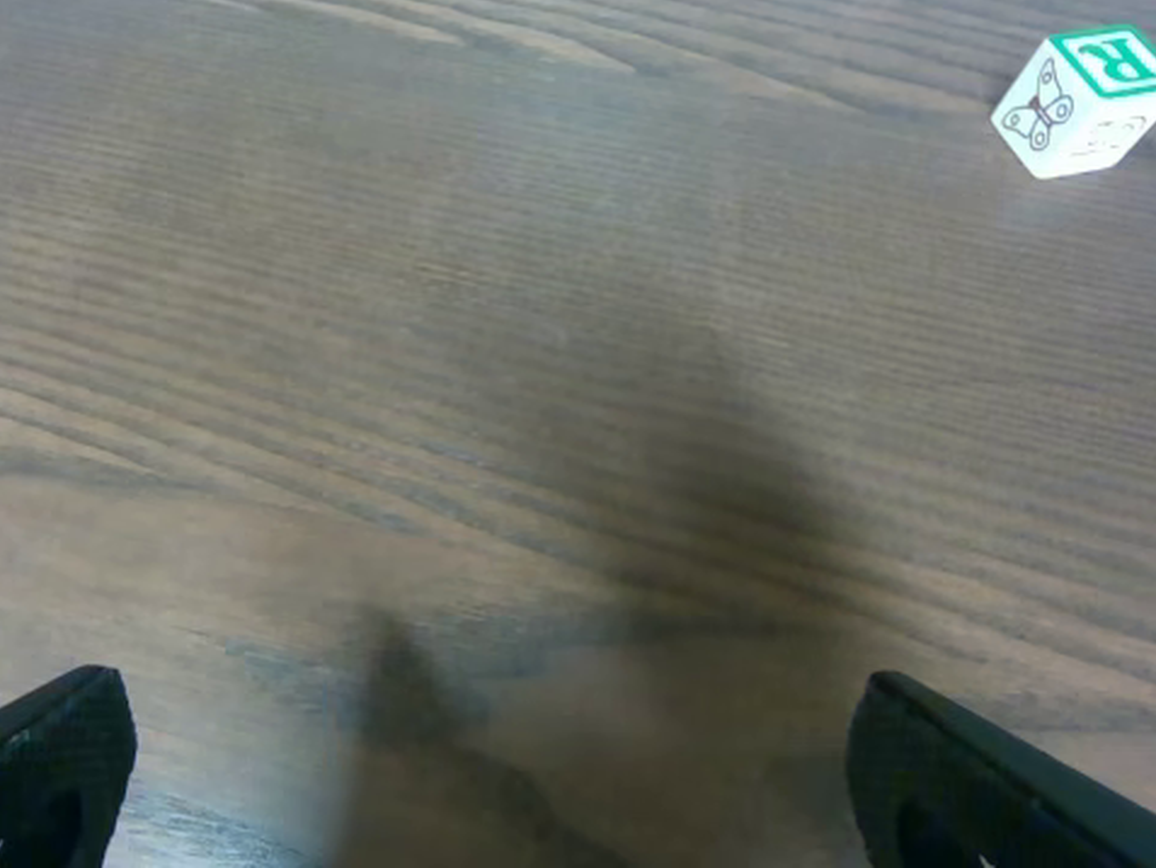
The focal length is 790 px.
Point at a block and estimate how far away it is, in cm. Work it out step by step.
Pixel: (1099, 83)
Endpoints: (1038, 53), (1131, 146)
Apparent size = √((1131 − 1038)² + (146 − 53)²) = 132 px
Real size ≈ 4.0 cm
Depth = focal length × real size ÷ apparent size = 790 × 4.0 ÷ 132 = 23.9 cm
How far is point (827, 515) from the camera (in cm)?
19.2
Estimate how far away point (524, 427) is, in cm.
20.2
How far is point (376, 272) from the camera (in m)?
0.23
